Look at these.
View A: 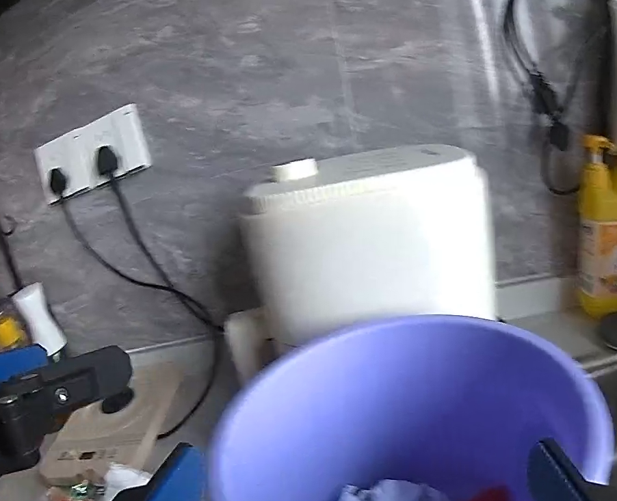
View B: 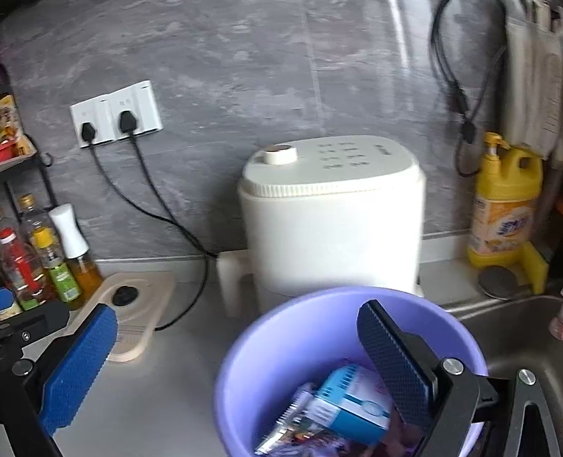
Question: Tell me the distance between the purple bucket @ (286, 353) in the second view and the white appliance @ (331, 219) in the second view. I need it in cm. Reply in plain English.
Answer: About 13.0 cm apart.

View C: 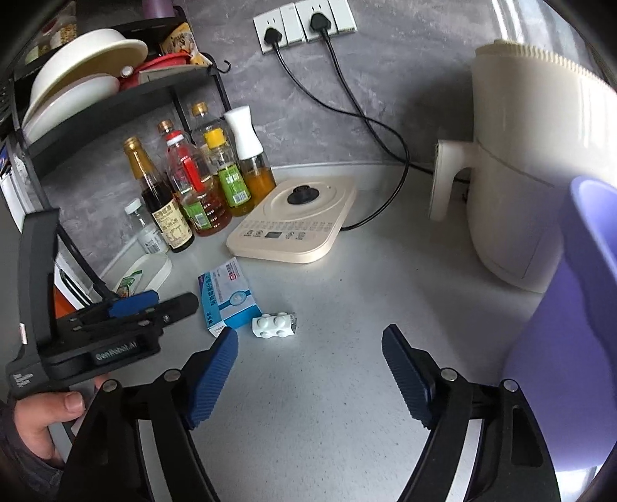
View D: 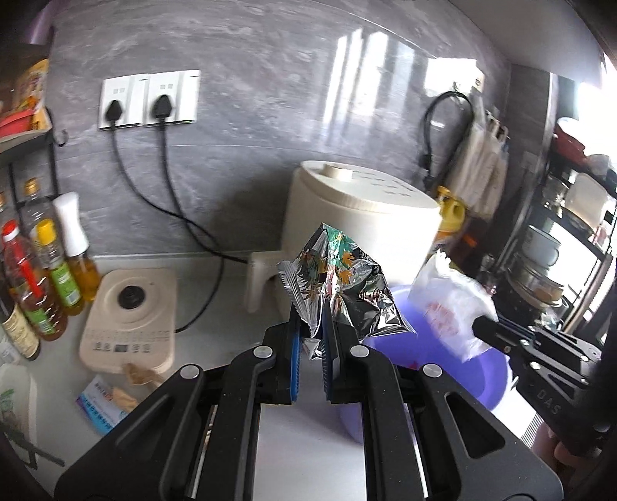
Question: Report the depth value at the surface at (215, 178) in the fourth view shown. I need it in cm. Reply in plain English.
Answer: Estimated at 37.7 cm.

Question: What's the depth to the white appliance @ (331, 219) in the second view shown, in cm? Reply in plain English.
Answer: About 27.4 cm from the camera.

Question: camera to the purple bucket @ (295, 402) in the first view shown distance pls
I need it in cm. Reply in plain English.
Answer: Maybe 25.1 cm.

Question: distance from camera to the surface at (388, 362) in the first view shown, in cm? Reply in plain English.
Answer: About 27.2 cm from the camera.

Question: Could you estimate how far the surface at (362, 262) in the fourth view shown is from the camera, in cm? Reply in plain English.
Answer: Around 14.3 cm.

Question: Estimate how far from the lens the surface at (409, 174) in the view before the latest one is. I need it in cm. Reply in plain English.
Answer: Depth: 37.1 cm.

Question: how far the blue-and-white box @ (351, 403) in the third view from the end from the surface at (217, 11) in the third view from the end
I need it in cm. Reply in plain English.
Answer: About 51.6 cm apart.

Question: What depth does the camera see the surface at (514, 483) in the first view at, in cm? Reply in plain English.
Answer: Estimated at 23.0 cm.

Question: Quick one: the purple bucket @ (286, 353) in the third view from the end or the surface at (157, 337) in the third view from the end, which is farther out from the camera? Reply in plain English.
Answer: the surface at (157, 337) in the third view from the end

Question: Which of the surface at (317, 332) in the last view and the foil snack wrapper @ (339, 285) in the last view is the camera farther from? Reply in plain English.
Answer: I think the foil snack wrapper @ (339, 285) in the last view.

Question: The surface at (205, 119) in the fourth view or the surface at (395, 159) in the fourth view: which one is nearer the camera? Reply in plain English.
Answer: It looks like the surface at (205, 119) in the fourth view is nearer.

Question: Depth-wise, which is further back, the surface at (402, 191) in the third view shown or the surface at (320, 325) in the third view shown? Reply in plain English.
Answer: The farther one is the surface at (402, 191) in the third view shown.

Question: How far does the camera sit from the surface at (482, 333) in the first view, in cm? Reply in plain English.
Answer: Looks like 23.9 cm.

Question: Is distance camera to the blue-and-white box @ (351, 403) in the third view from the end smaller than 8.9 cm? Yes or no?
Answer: no

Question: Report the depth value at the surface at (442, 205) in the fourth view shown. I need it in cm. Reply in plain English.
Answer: It's 51.4 cm away.

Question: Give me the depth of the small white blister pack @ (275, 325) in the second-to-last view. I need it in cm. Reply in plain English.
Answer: Estimated at 22.7 cm.

